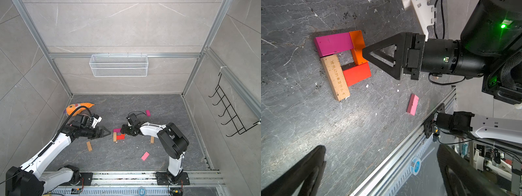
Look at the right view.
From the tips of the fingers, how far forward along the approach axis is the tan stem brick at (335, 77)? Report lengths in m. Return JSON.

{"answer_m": 0.13}

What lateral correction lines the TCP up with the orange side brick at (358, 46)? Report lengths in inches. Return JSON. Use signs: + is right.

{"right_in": -2}

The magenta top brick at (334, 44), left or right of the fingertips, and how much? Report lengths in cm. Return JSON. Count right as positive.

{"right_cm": -8}

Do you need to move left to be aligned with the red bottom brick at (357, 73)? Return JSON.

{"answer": true}

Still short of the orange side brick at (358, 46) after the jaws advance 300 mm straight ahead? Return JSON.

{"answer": false}

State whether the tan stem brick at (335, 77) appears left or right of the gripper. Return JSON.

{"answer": "left"}

